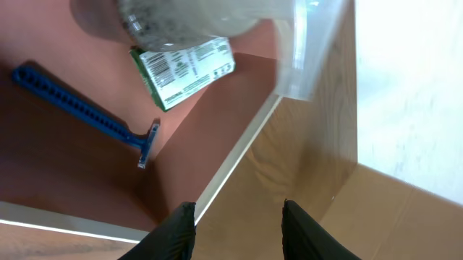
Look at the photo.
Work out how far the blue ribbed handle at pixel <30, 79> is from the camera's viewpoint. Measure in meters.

0.156 meters

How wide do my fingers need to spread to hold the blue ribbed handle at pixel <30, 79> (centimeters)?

1.4 centimeters

